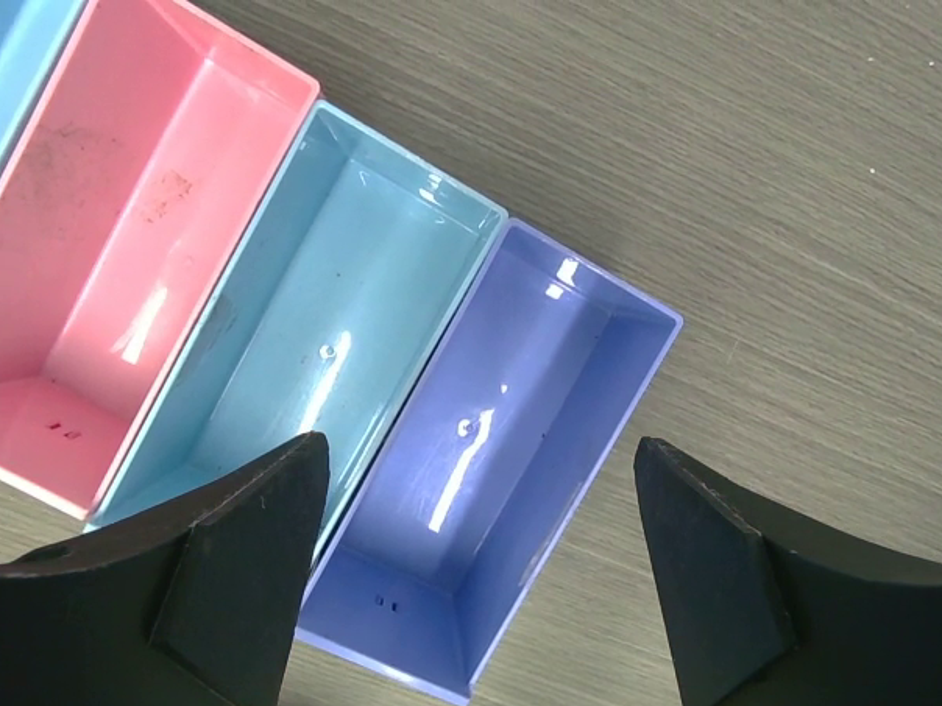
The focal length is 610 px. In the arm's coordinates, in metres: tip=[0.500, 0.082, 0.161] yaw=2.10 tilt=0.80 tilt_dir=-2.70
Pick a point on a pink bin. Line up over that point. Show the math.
Pink bin: at (130, 218)
Spot straight below the gripper: (455, 388)
Offset right in the picture ≈ -0.141 m
Offset up in the picture ≈ 0.073 m
Picture right, in the arm's axes = (cos(yaw), sin(yaw)) = (cos(2.10), sin(2.10)) = (-0.505, 0.863)
Picture up, in the arm's axes = (-sin(yaw), cos(yaw)) = (-0.863, -0.505)
Move = offset right · picture right + offset up · picture up = -0.141 · (-0.505, 0.863) + 0.073 · (-0.863, -0.505) = (0.008, -0.159) m
New position = tip + move = (0.500, 0.082) + (0.008, -0.159) = (0.508, -0.077) m
Length of the move = √(0.008² + (-0.159)²) = 0.159 m
Lined up before the move (within 0.02 m)? 0.159 ≥ 0.02, so no
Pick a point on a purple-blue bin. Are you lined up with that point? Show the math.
Purple-blue bin: at (520, 452)
Spot straight below the gripper: (455, 388)
Offset right in the picture ≈ 0.032 m
Offset up in the picture ≈ -0.031 m
Picture right, in the arm's axes = (cos(yaw), sin(yaw)) = (cos(2.10), sin(2.10)) = (-0.505, 0.863)
Picture up, in the arm's axes = (-sin(yaw), cos(yaw)) = (-0.863, -0.505)
Move = offset right · picture right + offset up · picture up = 0.032 · (-0.505, 0.863) + (-0.031) · (-0.863, -0.505) = (0.011, 0.043) m
New position = tip + move = (0.500, 0.082) + (0.011, 0.043) = (0.511, 0.125) m
Length of the move = √(0.011² + 0.043²) = 0.044 m
Lined up (within 0.02 m)? 0.044 ≥ 0.02, so no
